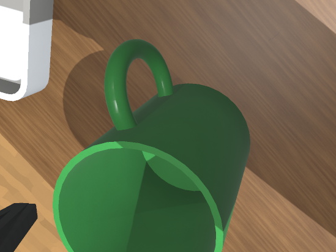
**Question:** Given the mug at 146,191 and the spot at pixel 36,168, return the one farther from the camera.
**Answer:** Comparing the mug at 146,191 with the spot at pixel 36,168, the object at greater depth is the spot at pixel 36,168.

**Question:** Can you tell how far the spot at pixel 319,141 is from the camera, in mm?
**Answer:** Along the camera's viewing axis, the spot at pixel 319,141 is 247 mm out.

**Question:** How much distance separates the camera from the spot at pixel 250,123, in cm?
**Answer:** Relative to the camera, the spot at pixel 250,123 sits at a depth of 25.7 cm.

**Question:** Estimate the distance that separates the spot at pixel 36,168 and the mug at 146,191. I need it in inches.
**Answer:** The distance separating the spot at pixel 36,168 and the mug at 146,191 is roughly 4.2 in.

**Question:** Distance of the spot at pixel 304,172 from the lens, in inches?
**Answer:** The camera is separated from the spot at pixel 304,172 by 10.1 in.

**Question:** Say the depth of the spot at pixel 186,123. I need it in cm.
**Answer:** From where the picture was taken, the spot at pixel 186,123 is about 19.2 cm away.

